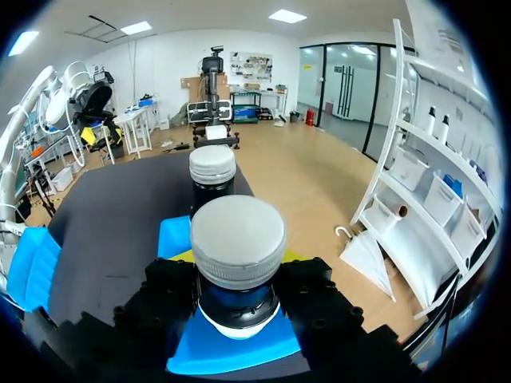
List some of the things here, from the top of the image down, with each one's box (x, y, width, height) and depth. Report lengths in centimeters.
1. cardboard box: [181, 74, 49, 29], 314.0 cm
2. white table: [257, 91, 30, 27], 414.8 cm
3. white table: [113, 107, 40, 52], 229.7 cm
4. red fire extinguisher: [306, 109, 9, 17], 369.1 cm
5. white plastic bin: [159, 119, 11, 11], 337.6 cm
6. white plastic bin: [364, 195, 37, 40], 93.6 cm
7. white umbrella: [335, 227, 61, 75], 94.3 cm

